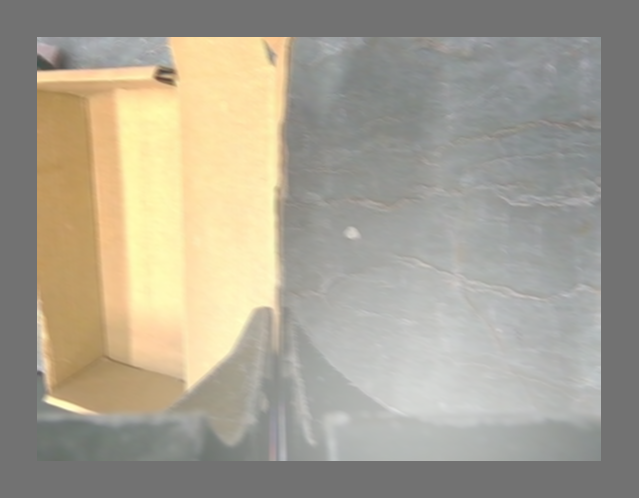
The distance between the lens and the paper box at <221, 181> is 7.6 inches.
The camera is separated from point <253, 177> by 6.7 inches.
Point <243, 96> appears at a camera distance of 6.5 inches.
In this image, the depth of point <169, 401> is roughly 11.0 inches.
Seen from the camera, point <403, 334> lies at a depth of 9.8 inches.
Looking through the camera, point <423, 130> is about 9.7 inches away.
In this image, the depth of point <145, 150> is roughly 10.8 inches.
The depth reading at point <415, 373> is 9.7 inches.
